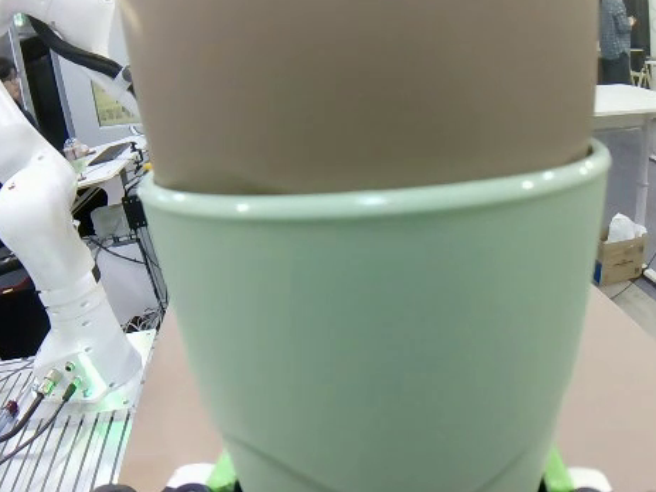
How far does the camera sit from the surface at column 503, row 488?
7.7 centimeters
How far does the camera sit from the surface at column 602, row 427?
41.0 centimeters
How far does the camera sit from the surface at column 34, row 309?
197.4 centimeters
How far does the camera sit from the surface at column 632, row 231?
210.8 centimeters
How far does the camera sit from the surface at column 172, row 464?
46.6 centimeters
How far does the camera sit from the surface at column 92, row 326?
78.4 centimeters
